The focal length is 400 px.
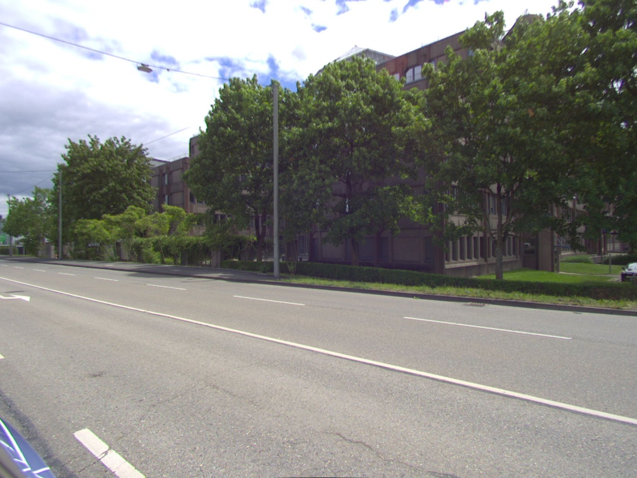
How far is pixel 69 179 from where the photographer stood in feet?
171

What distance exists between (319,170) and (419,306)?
10.7 m

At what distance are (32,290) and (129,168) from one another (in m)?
37.9

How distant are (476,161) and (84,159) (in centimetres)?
4540

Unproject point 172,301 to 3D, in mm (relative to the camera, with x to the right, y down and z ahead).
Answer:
(-4175, 1741, 11474)

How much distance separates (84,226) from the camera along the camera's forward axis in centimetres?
4249

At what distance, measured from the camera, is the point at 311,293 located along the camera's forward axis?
13.5m

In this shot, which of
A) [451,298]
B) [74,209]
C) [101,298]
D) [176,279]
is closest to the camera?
[451,298]

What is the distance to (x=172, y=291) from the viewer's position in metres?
14.3

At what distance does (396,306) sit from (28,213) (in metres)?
65.9

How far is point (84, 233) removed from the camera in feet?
135

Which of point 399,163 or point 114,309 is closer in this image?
point 114,309

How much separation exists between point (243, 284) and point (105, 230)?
31.2 m

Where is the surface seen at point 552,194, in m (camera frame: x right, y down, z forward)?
(8.82, -1.64, 14.86)

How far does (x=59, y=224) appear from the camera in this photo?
52471 mm

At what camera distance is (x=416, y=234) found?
28.4 meters

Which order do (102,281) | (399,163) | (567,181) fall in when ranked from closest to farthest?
(567,181), (102,281), (399,163)

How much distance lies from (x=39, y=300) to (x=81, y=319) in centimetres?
469

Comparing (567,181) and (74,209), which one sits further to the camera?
(74,209)

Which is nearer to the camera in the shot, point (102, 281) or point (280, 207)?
point (102, 281)

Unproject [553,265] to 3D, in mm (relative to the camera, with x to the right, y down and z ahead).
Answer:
(22279, 2406, 37340)

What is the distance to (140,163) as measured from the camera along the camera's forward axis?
163 feet

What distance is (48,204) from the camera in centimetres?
5223
